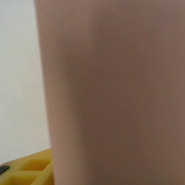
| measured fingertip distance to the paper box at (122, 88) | 61 mm |
